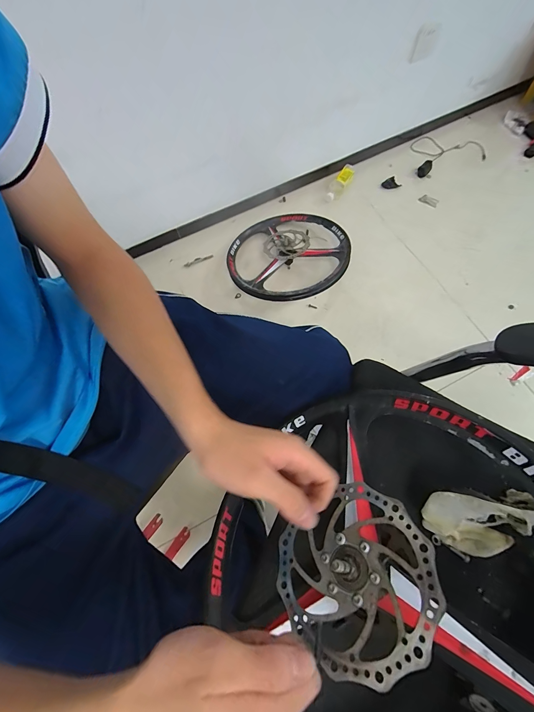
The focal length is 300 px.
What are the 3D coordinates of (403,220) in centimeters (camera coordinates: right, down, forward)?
(56.0, -55.8, 121.5)

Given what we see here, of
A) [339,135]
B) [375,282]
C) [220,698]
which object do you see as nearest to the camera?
[220,698]

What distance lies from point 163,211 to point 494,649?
1.088 m

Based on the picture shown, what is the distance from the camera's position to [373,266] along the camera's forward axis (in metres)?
1.034

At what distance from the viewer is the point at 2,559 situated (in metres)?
0.323

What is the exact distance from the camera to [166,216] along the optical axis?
92.3cm

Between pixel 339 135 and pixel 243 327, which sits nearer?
pixel 243 327

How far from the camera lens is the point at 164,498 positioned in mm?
823

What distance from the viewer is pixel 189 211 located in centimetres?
90.0

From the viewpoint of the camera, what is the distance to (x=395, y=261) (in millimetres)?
1032

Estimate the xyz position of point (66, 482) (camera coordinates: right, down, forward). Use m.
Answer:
(-0.236, 0.148, 0.348)

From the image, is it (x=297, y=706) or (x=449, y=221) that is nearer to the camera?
(x=297, y=706)

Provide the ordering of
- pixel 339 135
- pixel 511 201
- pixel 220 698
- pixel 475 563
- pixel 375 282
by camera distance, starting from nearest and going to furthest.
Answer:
pixel 220 698 → pixel 475 563 → pixel 375 282 → pixel 511 201 → pixel 339 135

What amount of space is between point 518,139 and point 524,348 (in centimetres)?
155.2

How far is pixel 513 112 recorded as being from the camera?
1.373 metres

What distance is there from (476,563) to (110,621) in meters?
0.435

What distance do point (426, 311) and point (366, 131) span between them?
31.81 inches

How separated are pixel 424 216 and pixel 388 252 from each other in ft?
1.050

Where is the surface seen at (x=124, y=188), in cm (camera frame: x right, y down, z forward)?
(-43.0, -50.6, 89.5)

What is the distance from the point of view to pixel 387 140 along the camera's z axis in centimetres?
120.6

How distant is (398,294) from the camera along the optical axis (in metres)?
1.029

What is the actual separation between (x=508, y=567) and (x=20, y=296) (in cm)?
61.4
